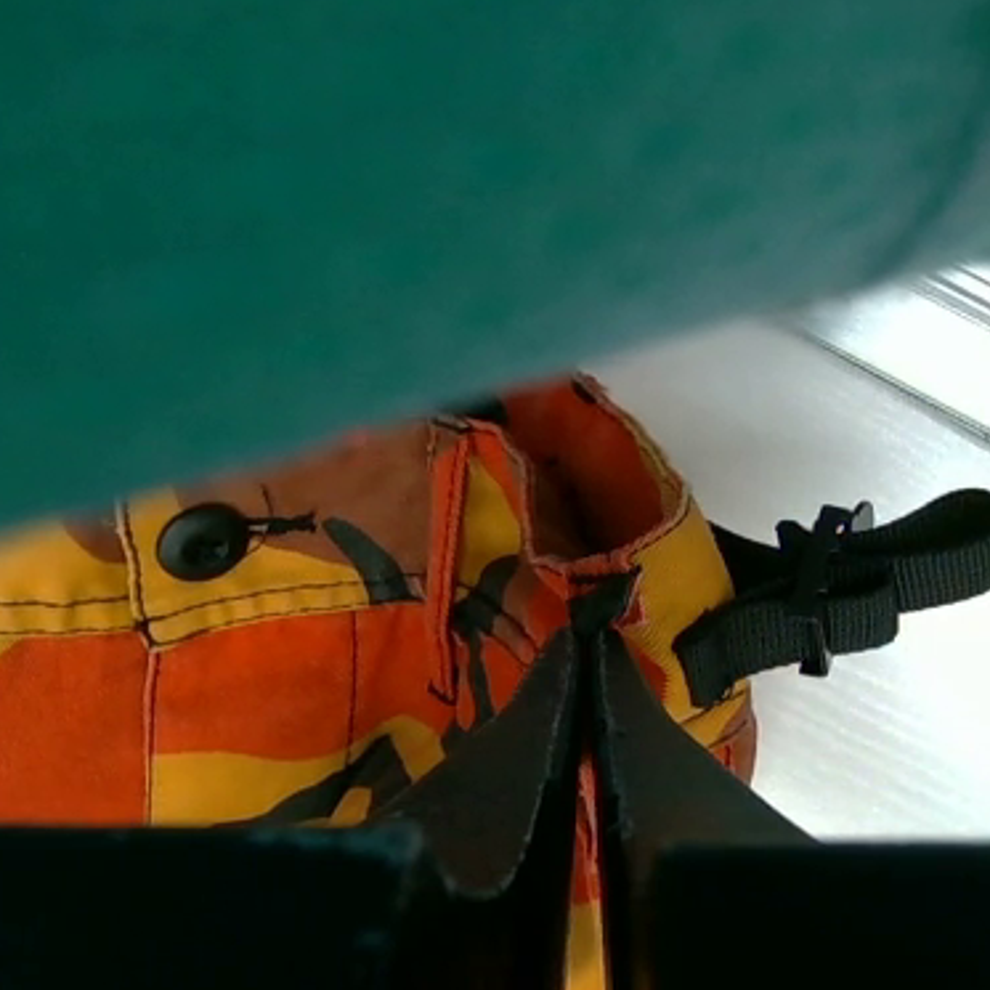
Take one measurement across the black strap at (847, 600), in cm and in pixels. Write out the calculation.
True span ≈ 2.3 cm
Opposite edges: (812, 529), (871, 648)
Apparent span = √((871 - 812)² + (648 - 529)²) = 133 px
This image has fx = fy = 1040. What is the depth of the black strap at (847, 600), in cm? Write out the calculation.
Distance = focal length × true span / apparent span = 1040 × 2.3 / 133 = 18.0 cm
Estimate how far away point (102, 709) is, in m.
0.22
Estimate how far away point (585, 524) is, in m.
0.20
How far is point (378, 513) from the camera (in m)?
0.23
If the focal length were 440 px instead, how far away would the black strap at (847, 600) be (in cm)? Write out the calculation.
Distance = focal length × true span / apparent span = 440 × 2.3 / 133 = 7.6 cm
